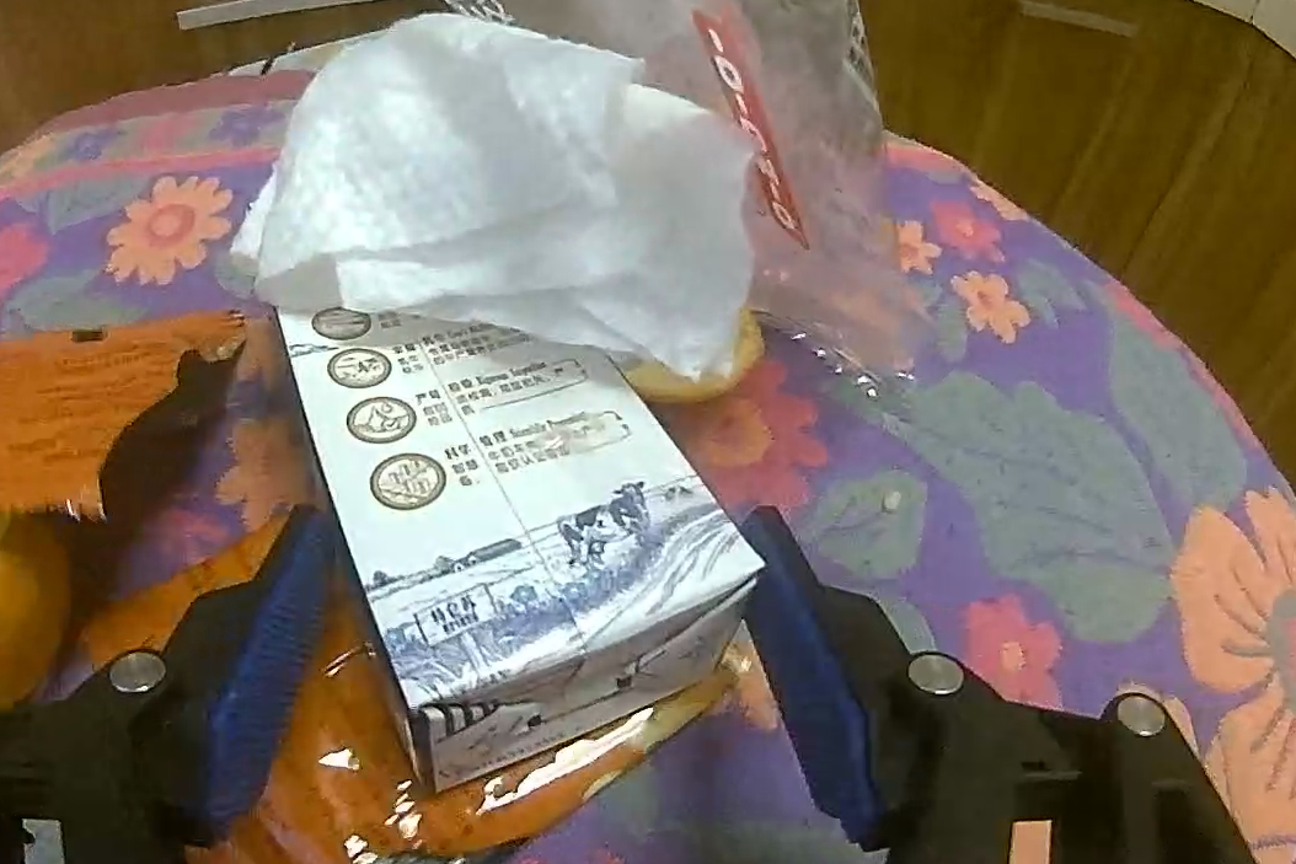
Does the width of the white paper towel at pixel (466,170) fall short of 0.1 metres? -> yes
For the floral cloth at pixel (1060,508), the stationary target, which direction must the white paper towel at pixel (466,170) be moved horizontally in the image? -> right
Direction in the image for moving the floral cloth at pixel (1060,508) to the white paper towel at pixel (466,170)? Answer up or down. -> up
